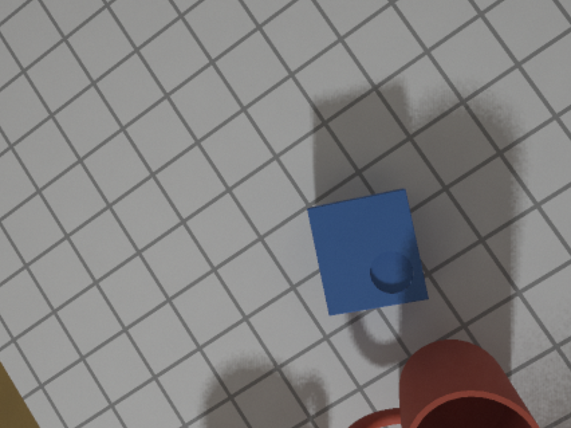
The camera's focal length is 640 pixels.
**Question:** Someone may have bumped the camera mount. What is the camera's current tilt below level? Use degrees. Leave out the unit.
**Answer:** 81

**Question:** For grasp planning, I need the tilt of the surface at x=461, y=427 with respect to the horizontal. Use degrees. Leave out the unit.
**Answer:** 0

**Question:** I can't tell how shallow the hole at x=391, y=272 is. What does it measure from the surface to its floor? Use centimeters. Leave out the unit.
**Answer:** 0.4

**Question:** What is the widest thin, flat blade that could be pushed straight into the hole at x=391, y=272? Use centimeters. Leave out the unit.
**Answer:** 2.5

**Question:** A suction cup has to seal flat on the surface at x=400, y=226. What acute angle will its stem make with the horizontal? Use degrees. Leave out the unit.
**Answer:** 90

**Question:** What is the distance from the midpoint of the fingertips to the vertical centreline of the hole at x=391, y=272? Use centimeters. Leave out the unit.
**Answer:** 2.8

